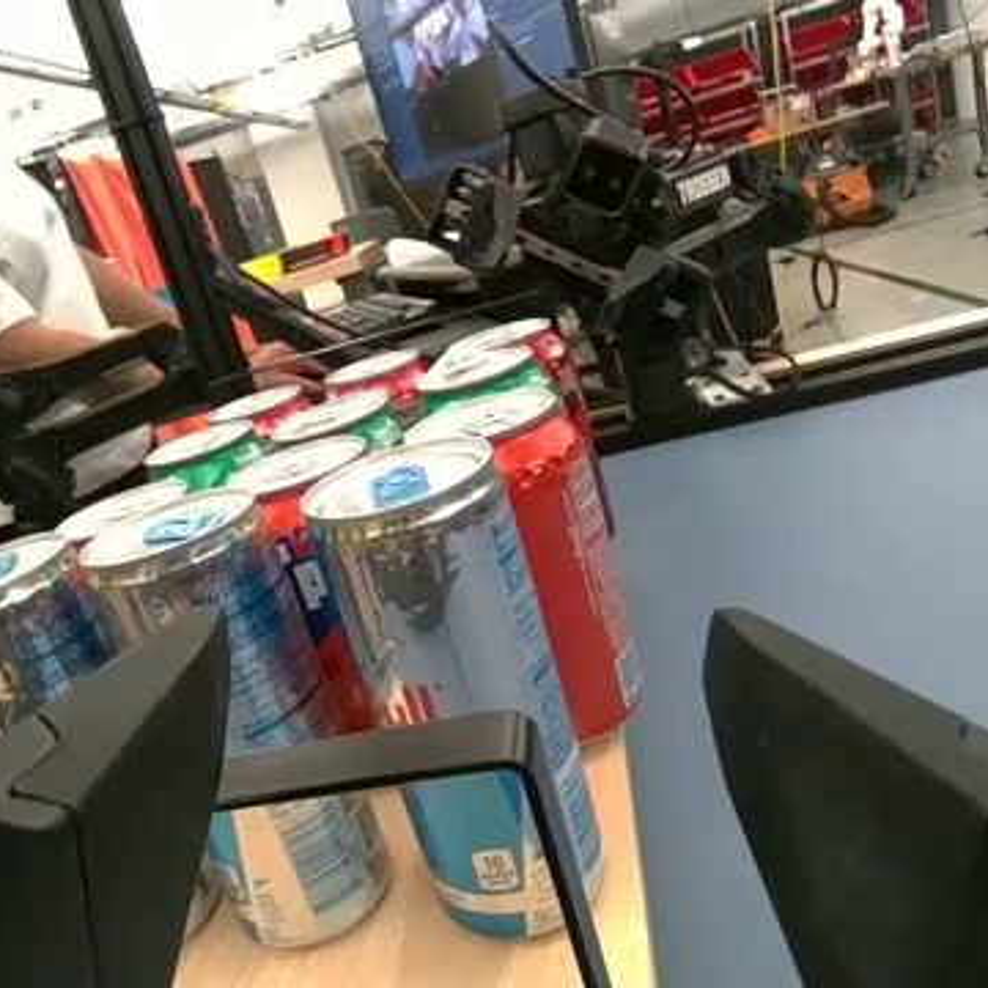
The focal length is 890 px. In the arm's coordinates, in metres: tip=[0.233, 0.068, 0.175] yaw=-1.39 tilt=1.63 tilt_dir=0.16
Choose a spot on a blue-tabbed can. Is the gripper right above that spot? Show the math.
Blue-tabbed can: pixel (185, 558)
Where the gripper would land: below the picture
Offset right in the picture ~ -0.075 m
Offset up in the picture ~ 0.127 m
Picture right, in the arm's axes = (cos(yaw), sin(yaw)) = (cos(-1.39), sin(-1.39)) = (0.180, -0.984)
Picture up, in the arm's axes = (-sin(yaw), cos(yaw)) = (0.984, 0.180)
Move = offset right * picture right + offset up * picture up = -0.075 * (0.180, -0.984) + 0.127 * (0.984, 0.180) = (0.111, 0.097) m
Goal = tip + move = (0.233, 0.068) + (0.111, 0.097) = (0.344, 0.165) m
Distance to move = sqrt(0.111**2 + 0.097**2) = 0.147 m
Lined up (within 0.02 m)? 0.147 >= 0.02, so no
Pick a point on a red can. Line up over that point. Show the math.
Red can: pixel (278, 478)
Where the gripper would land: below the picture
Offset right in the picture ~ -0.064 m
Offset up in the picture ~ 0.219 m
Picture right, in the arm's axes = (cos(yaw), sin(yaw)) = (cos(-1.39), sin(-1.39)) = (0.180, -0.984)
Picture up, in the arm's axes = (-sin(yaw), cos(yaw)) = (0.984, 0.180)
Move = offset right * picture right + offset up * picture up = -0.064 * (0.180, -0.984) + 0.219 * (0.984, 0.180) = (0.204, 0.102) m
Goal = tip + move = (0.233, 0.068) + (0.204, 0.102) = (0.437, 0.170) m
Distance to move = sqrt(0.204**2 + 0.102**2) = 0.228 m
Lined up already (within 0.02 m)? 0.228 >= 0.02, so no
